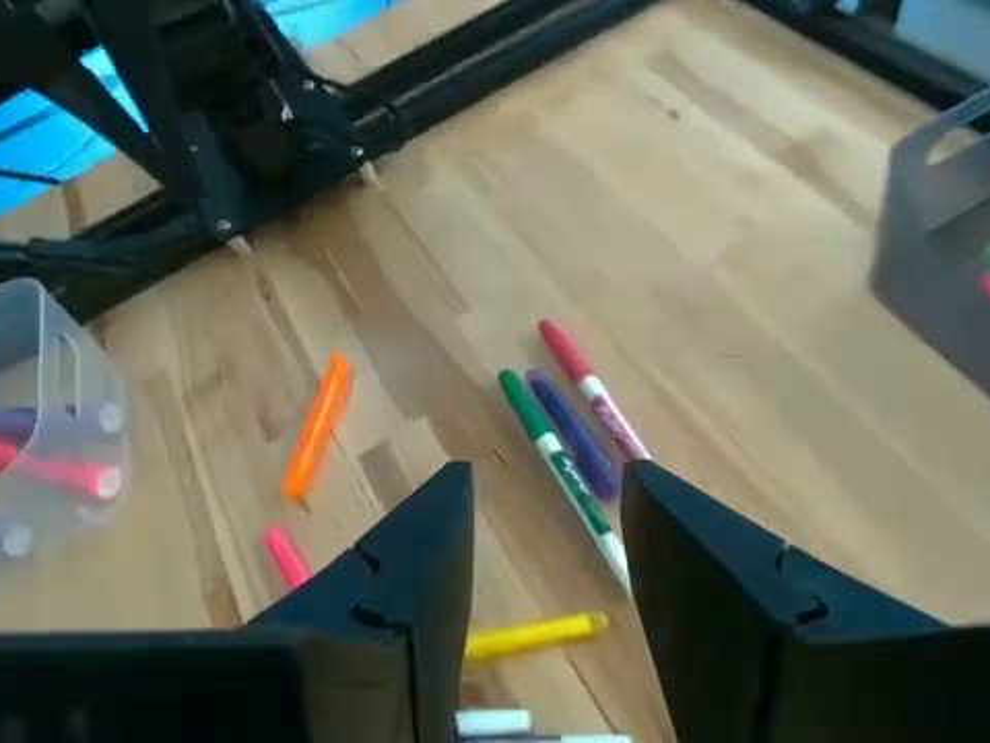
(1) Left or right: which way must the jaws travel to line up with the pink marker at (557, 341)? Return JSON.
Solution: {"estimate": "right"}
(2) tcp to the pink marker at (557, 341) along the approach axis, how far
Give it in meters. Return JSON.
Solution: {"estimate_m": 0.259}
